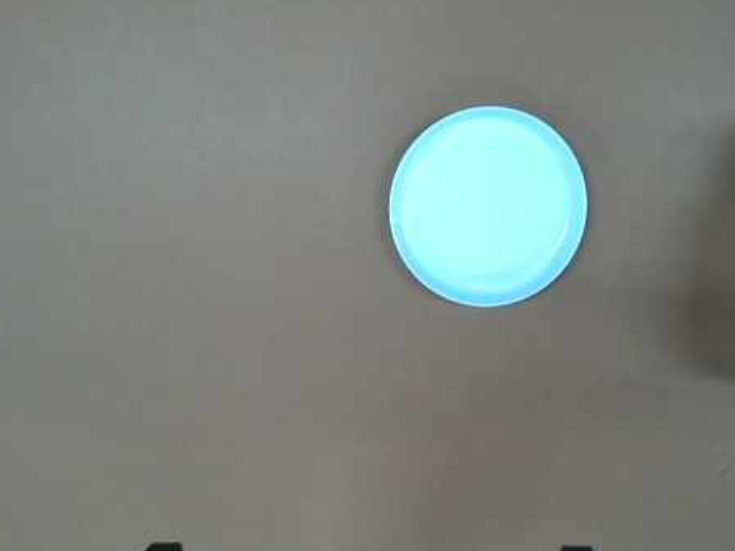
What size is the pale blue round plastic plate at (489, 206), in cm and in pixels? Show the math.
True size ≈ 18.3 cm
Opposite edges: (488, 107), (488, 305)
Size in the image = 305 - 107 = 198 px
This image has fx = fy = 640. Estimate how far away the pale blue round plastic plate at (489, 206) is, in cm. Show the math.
Distance from the camera = focal length * true size / size in the image = 640 * 18.3 / 198 = 59.2 cm
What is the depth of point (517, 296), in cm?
61.9
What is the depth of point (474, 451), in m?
0.67
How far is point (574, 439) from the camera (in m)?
0.67
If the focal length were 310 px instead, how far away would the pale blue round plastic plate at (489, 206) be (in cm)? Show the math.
Distance from the camera = focal length * true size / size in the image = 310 * 18.3 / 198 = 28.7 cm
